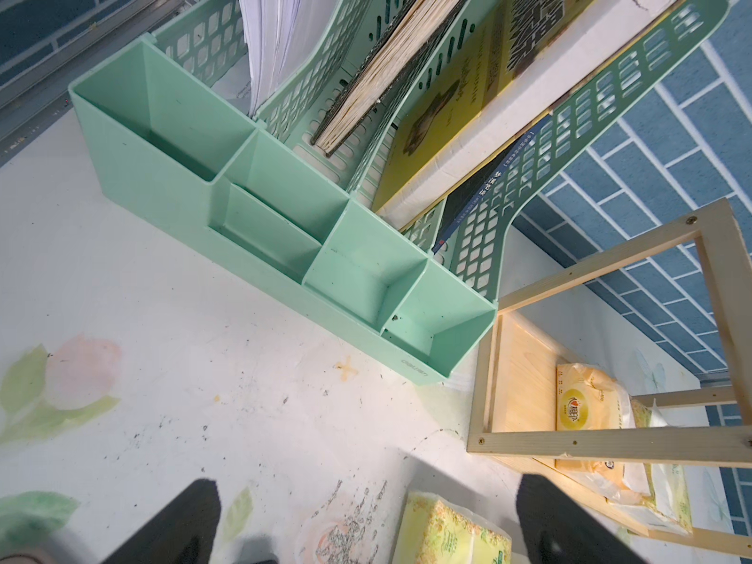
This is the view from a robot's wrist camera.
Q: Shift the hand to face the yellow tissue pack near 445,535: how much over and up or down (cm)? Roughly is fine. Return JSON. Count left and down as positive.
A: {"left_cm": -6, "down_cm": 18}
Q: How deep is the yellow tissue pack near 445,535 relative to the fingertips, in the gripper's pointing direction (cm)? Roughly is fine. Return JSON.
A: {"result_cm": 8}
